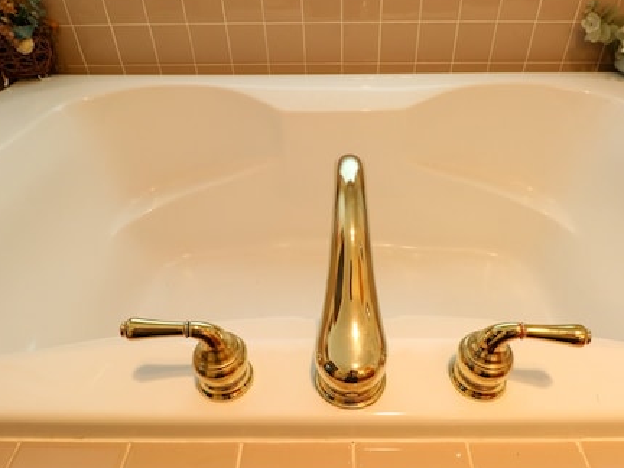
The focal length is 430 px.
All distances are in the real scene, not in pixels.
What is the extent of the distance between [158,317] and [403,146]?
716mm

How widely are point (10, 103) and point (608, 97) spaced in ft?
4.54

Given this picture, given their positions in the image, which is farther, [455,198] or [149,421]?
[455,198]

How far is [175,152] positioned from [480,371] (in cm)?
99

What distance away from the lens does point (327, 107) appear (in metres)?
1.03

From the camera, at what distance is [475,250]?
3.75ft

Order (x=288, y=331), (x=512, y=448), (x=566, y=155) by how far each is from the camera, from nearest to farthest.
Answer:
(x=512, y=448) < (x=288, y=331) < (x=566, y=155)

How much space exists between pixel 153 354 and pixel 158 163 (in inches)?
32.2

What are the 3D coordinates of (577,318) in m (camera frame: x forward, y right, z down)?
(0.92, 0.59, 0.19)

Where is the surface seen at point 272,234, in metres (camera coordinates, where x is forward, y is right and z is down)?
(1.19, -0.11, 0.01)

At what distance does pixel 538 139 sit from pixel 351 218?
93cm

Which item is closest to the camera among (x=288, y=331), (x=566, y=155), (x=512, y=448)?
(x=512, y=448)

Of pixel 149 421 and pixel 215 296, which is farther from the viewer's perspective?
pixel 215 296

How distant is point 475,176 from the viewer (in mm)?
1131

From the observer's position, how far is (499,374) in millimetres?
374

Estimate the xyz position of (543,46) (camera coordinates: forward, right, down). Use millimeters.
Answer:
(1108, 592, -473)

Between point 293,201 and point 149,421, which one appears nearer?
point 149,421

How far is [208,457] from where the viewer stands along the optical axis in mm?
381

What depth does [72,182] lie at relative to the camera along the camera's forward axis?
104 centimetres

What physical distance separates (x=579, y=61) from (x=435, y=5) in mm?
419

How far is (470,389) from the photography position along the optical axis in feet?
1.28

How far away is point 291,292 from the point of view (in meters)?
1.09

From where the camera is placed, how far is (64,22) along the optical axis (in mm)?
1147
